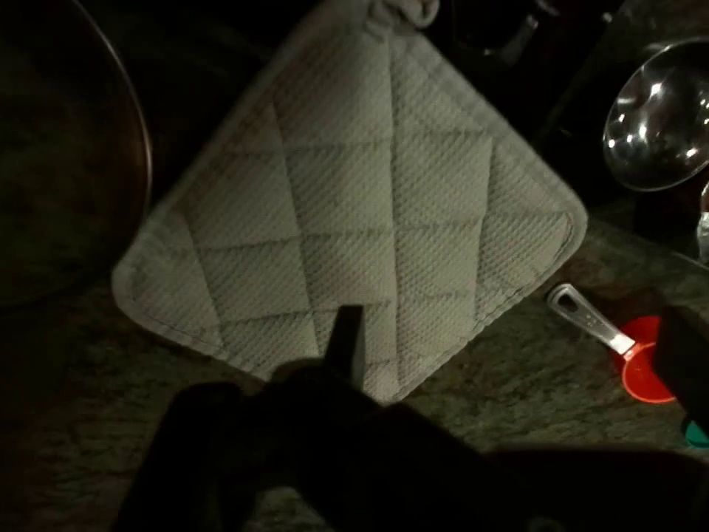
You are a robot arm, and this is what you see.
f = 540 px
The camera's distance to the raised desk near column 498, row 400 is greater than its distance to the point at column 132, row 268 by 11.9 centimeters.
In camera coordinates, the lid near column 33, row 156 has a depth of 25.0 centimeters.
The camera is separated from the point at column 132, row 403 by 34.7 centimeters.
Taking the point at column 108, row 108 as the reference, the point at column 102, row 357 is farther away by 8.1 centimeters.
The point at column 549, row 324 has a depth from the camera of 36.2 centimeters.
